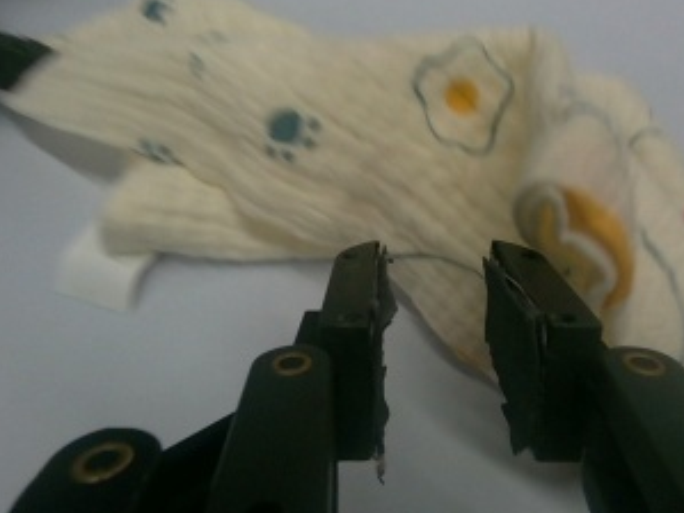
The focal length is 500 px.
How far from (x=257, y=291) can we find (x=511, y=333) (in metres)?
0.102

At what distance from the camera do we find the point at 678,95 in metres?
0.183

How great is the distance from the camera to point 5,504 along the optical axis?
0.505 ft

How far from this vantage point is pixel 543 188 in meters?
0.117

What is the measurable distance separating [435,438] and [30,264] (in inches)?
6.03

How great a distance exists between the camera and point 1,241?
0.637 feet

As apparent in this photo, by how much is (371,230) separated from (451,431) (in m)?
0.065

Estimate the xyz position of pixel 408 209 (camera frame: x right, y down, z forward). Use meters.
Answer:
(0.021, -0.015, 0.153)

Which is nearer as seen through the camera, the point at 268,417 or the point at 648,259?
the point at 268,417

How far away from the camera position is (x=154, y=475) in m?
0.058

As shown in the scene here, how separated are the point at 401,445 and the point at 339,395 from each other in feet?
0.249

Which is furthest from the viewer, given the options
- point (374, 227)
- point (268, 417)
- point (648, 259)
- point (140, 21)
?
point (140, 21)

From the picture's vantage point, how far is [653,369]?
0.217 feet

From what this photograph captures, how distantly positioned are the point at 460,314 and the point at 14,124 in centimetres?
20.0

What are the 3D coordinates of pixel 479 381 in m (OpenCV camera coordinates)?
(0.041, 0.037, 0.145)

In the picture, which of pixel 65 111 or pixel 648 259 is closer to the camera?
pixel 648 259

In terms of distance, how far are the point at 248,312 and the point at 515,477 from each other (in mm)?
95

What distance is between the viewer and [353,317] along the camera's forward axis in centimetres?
7.7

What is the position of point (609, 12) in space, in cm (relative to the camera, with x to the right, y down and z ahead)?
(11.8, -10.8, 20.6)

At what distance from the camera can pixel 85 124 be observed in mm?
197

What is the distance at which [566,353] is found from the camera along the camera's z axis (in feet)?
0.235

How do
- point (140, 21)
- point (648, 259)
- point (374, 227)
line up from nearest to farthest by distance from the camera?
point (648, 259) → point (374, 227) → point (140, 21)
